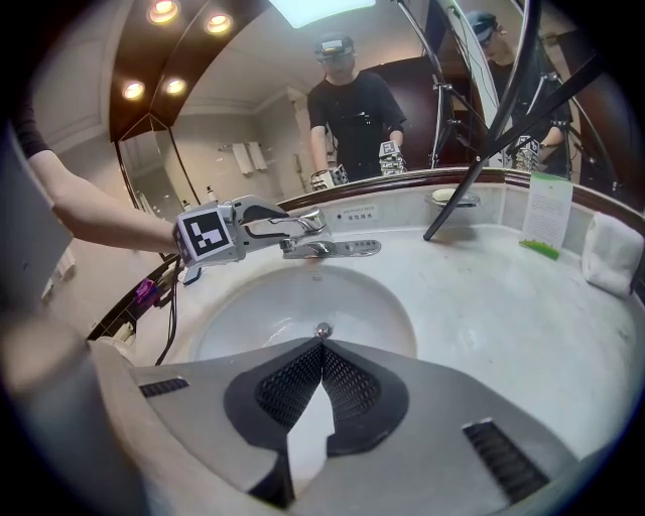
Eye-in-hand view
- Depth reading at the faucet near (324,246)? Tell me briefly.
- It's about 35.3 centimeters away.
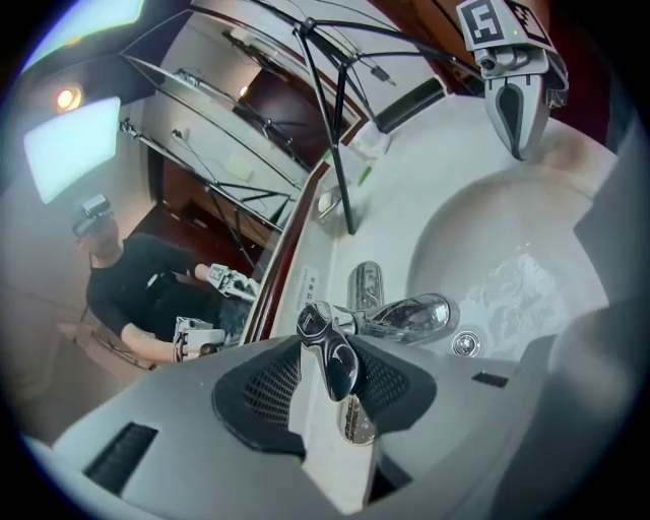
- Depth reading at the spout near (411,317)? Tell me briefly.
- It's about 9.6 centimeters away.
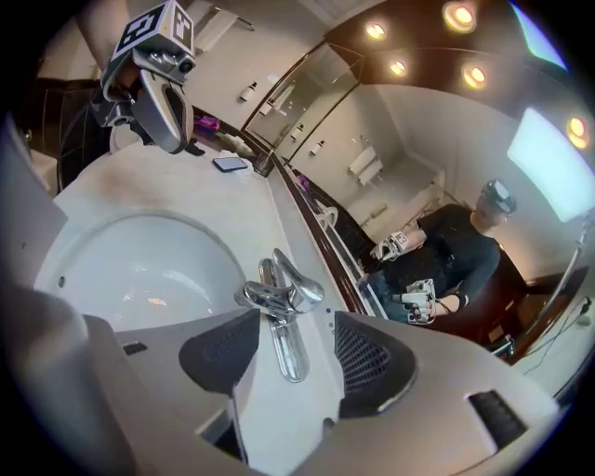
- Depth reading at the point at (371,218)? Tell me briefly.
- It's about 167.8 centimeters away.
